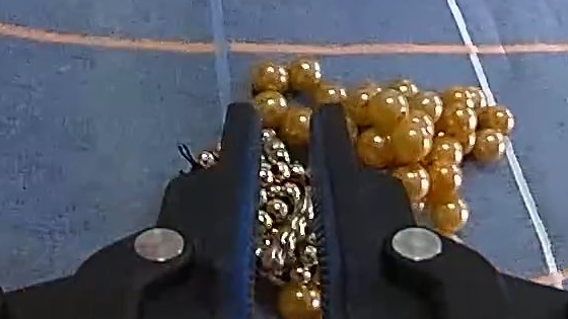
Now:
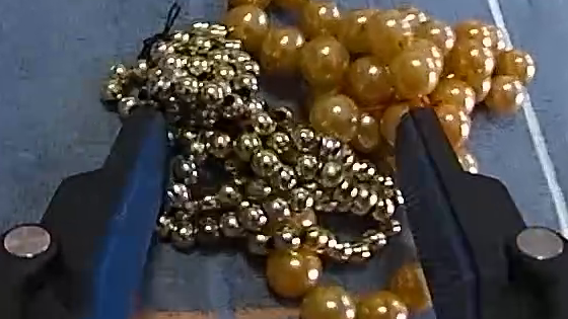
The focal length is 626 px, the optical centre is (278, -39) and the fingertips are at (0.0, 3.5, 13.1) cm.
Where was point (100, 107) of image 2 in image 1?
[150, 174]
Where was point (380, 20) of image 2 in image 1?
[381, 98]
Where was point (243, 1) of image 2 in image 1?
[265, 88]
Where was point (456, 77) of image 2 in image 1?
[446, 135]
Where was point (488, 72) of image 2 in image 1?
[472, 128]
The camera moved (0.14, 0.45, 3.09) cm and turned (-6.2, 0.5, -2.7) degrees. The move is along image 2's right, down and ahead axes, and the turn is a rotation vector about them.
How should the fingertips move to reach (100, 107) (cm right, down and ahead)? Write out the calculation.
In image 1: (150, 174)
Lens distortion: large, but it mostly cancels out here
Without the rotation = (150, 174) rotated by (6.2, -0.5, 2.7) degrees = (140, 95)
Parallax in x = 140 - 100 = 40 px
Pixels from centre = 140 - 278 = -138 px
Depth = (focal length · move right - pixels from centre · move ahead) / parallax = (626 · 0.14 - (-138) · 3.09) / 40 = (87.64 - (-426.42)) / 40 = 514.06 / 40 = 12.9 cm
Right of the camera ≈ -3.8 cm
Down from the camera ≈ 3.1 cm
Offset = (right, down, depth) - fingertips = (-3.8, 3.1, 12.9) - (0.0, 3.5, 13.1) = (-3.8, -0.4, -0.2) cm
If I closed now, would that point be between the fingertips? maybe
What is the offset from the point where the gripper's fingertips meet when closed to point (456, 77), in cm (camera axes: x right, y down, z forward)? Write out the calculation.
In image 1: (446, 135)
Lens distortion: large, but it mostly cancels out here
Without the rotation = (446, 135) rotated by (6.2, -0.5, 2.7) degrees = (430, 71)
Parallax in x = 430 - 456 = -26 px
Pixels from centre = 430 - 278 = 152 px
Depth = (focal length · move right - pixels from centre · move ahead) / parallax = (626 · 0.14 - 152 · 3.09) / (-26) = (87.64 - 469.68) / (-26) = -382.04 / (-26) = 14.7 cm
Right of the camera ≈ 4.4 cm
Down from the camera ≈ 2.8 cm
Offset = (right, down, depth) - fingertips = (4.4, 2.8, 14.7) - (0.0, 3.5, 13.1) = (4.4, -0.7, 1.6) cm
If I closed now, would that point be between the fingertips? no
